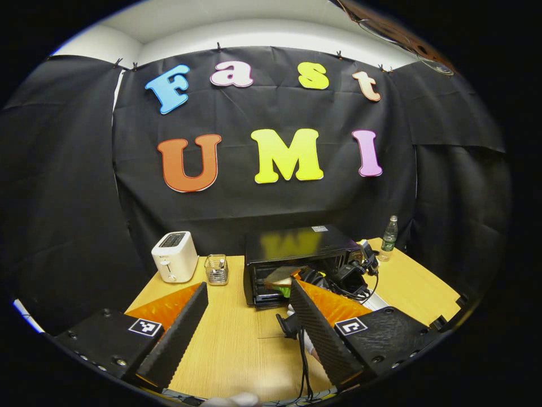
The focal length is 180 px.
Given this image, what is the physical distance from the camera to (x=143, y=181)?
68.1 centimetres

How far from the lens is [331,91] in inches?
30.00

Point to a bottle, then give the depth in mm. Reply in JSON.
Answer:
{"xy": [388, 235], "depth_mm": 571}

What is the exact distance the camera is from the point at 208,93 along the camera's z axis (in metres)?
0.663

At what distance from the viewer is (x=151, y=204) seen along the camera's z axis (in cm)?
70.7

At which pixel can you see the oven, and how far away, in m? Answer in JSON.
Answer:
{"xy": [298, 249], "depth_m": 0.449}

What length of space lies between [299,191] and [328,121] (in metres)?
0.438

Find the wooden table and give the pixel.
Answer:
(230,344)

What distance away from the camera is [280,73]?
0.696 m

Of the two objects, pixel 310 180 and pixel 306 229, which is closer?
pixel 306 229

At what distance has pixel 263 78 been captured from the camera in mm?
692

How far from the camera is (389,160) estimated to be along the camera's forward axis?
831mm

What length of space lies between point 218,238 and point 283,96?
2.732 ft

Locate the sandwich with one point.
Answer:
[281, 277]

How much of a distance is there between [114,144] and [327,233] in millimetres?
1054

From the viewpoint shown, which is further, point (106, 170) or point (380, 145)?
point (380, 145)

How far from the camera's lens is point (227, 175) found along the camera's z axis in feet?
2.481

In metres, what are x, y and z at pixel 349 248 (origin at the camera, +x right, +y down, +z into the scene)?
(0.210, 0.131, 0.429)

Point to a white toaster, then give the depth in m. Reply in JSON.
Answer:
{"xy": [173, 265], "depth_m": 0.487}

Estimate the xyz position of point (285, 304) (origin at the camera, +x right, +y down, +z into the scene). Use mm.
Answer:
(50, 328, 440)

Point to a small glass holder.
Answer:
(214, 269)

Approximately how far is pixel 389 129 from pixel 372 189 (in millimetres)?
431

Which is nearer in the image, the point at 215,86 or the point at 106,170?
the point at 106,170
